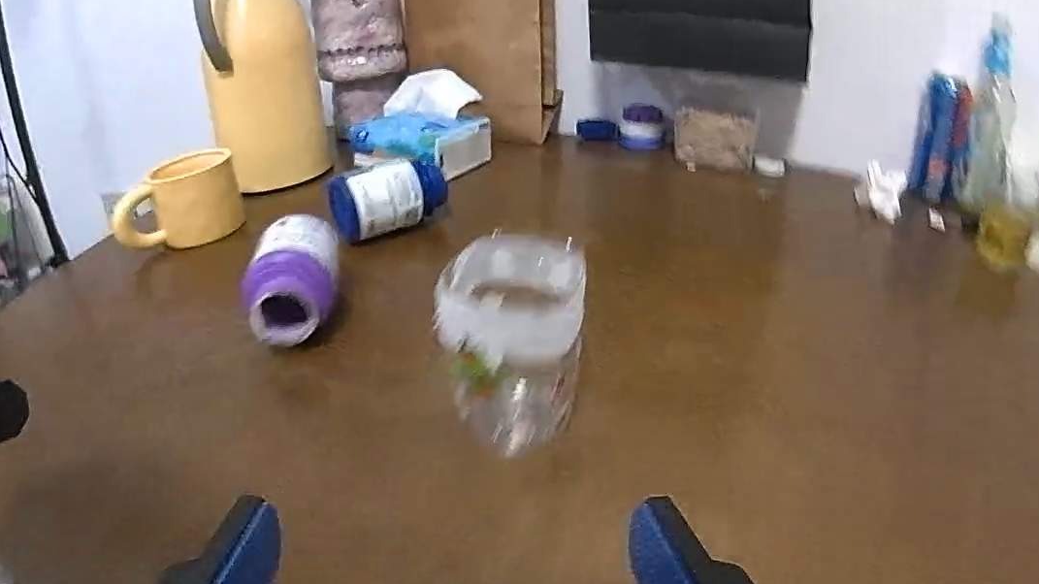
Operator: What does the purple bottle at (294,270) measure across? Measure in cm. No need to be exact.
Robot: 6 cm
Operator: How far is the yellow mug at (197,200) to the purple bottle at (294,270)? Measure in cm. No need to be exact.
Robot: 24 cm
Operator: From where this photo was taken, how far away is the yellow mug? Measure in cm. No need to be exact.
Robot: 53 cm
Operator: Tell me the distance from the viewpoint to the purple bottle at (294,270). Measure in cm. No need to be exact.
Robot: 37 cm
